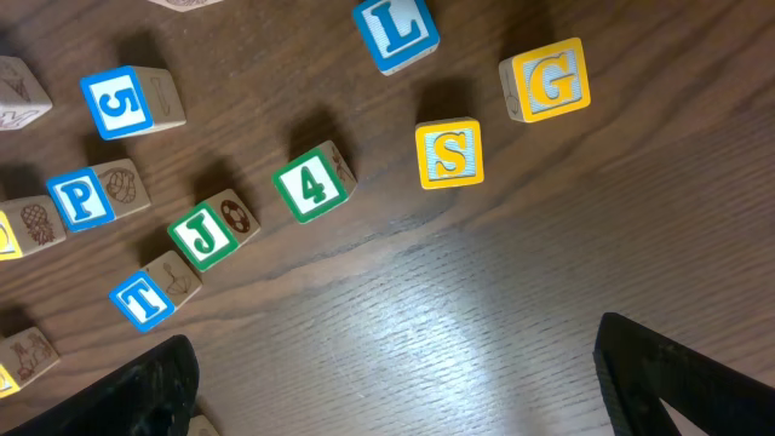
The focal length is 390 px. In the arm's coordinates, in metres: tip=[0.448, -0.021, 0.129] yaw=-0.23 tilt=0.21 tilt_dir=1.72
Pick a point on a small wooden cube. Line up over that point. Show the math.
Small wooden cube: pixel (26, 102)
Spot straight below the gripper: (403, 221)
Gap right in the picture ≈ -0.202 m
Gap up in the picture ≈ 0.066 m
Picture right, in the arm's axes = (cos(yaw), sin(yaw)) = (cos(-0.23), sin(-0.23)) = (0.974, -0.228)
Picture up, in the arm's axes = (-sin(yaw), cos(yaw)) = (0.228, 0.974)
Move = gap right × picture right + gap up × picture up = -0.202 × (0.974, -0.228) + 0.066 × (0.228, 0.974) = (-0.182, 0.110) m
New position = tip + move = (0.448, -0.021) + (-0.182, 0.110) = (0.266, 0.089) m
Distance to move = √((-0.182)² + 0.110²) = 0.213 m
Lined up to begin with (within 0.02 m)? 0.213 ≥ 0.02, so no
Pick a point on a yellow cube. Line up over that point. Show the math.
Yellow cube: pixel (545, 80)
Spot straight below the gripper: (403, 221)
Gap right in the picture ≈ 0.063 m
Gap up in the picture ≈ 0.074 m
Picture right, in the arm's axes = (cos(yaw), sin(yaw)) = (cos(-0.23), sin(-0.23)) = (0.974, -0.228)
Picture up, in the arm's axes = (-sin(yaw), cos(yaw)) = (0.228, 0.974)
Move = gap right × picture right + gap up × picture up = 0.063 × (0.974, -0.228) + 0.074 × (0.228, 0.974) = (0.078, 0.058) m
New position = tip + move = (0.448, -0.021) + (0.078, 0.058) = (0.526, 0.037) m
Distance to move = √(0.078² + 0.058²) = 0.097 m
Lined up to begin with (within 0.02 m)? 0.097 ≥ 0.02, so no
